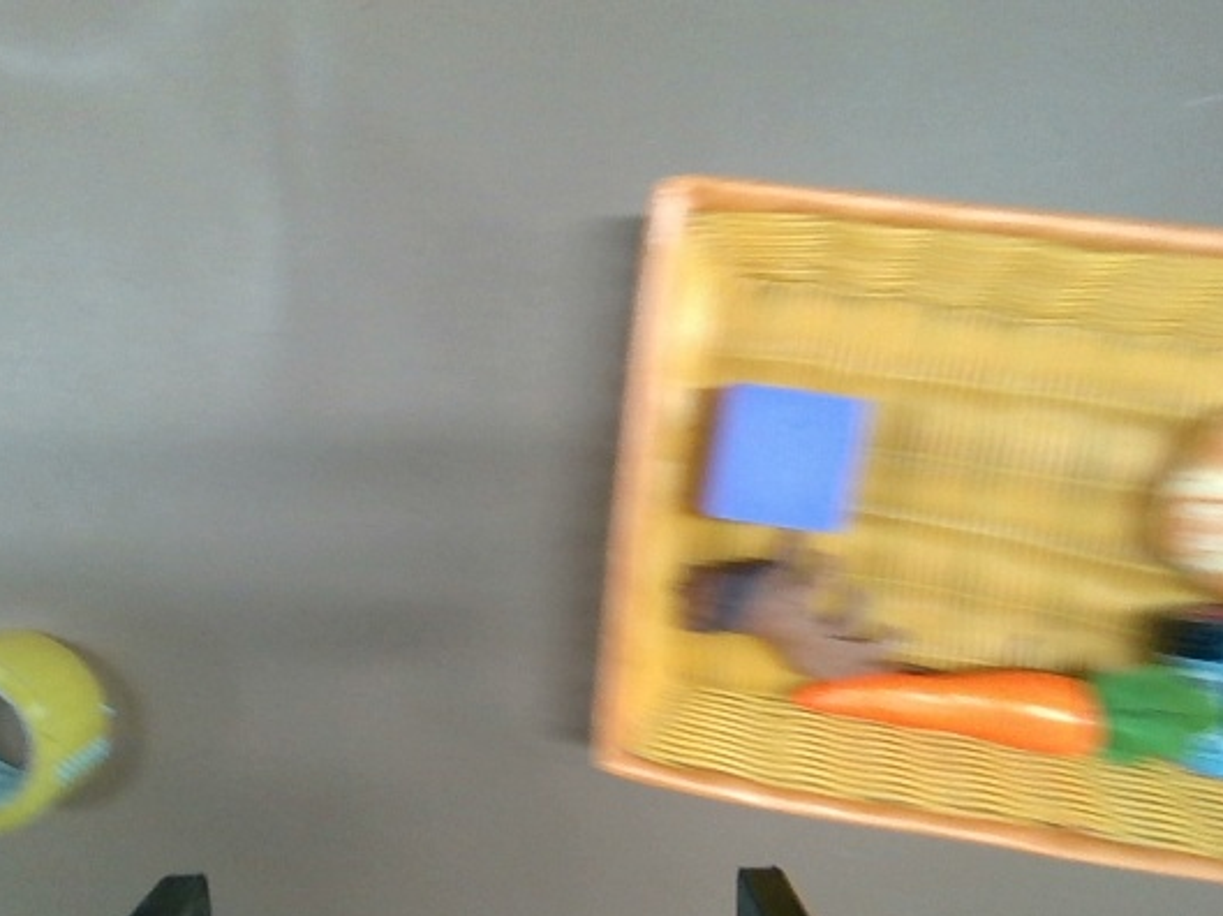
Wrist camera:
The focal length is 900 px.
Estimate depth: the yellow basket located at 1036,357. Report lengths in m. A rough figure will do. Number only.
0.44

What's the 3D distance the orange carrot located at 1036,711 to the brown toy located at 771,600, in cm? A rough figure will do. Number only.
14

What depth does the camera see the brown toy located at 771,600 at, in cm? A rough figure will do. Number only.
45

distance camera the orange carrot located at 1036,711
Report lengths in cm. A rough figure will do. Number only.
44

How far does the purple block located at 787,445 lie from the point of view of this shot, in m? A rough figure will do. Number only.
0.40

